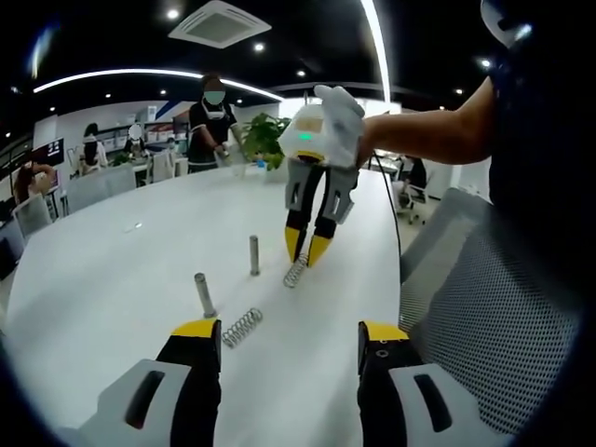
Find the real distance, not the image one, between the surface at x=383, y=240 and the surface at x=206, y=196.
My estimate is 23.2 inches.
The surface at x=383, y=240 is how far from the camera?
It's roughly 15.7 inches from the lens.
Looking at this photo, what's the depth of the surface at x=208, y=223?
Maybe 16.8 inches.
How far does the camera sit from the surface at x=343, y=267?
Close to 11.9 inches.
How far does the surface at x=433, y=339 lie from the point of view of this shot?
The camera is 6.2 inches from the surface at x=433, y=339.
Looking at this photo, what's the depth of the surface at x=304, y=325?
7.8 inches from the camera.
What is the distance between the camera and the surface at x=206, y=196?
It's roughly 25.8 inches from the lens.
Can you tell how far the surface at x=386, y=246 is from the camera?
Estimated at 14.9 inches.
